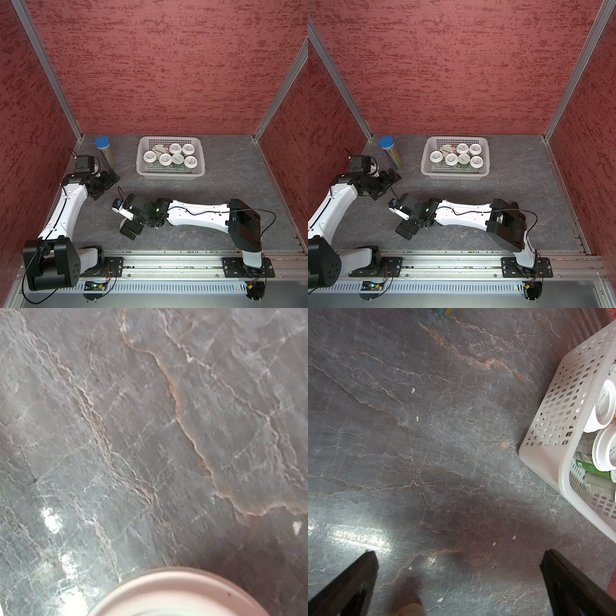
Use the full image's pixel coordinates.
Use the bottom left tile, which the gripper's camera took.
distance camera the surface at 281,393
(Unit: metres)
about 0.198 m

Tell me the distance from the camera to the surface at 266,581. (Unit: metres)
about 0.180 m

Looking at this photo, what's the depth of the surface at 261,563 in metres?
about 0.182 m

What's the distance from my viewpoint to the surface at 6,613 in metres?
about 0.196 m

At what distance from the camera does the surface at 138,487 appear in metres?
about 0.199 m

Report the depth value at the surface at 111,474. (Unit: metres)
about 0.203 m

Distance of the surface at 264,402 from the lens in metres?
about 0.199 m

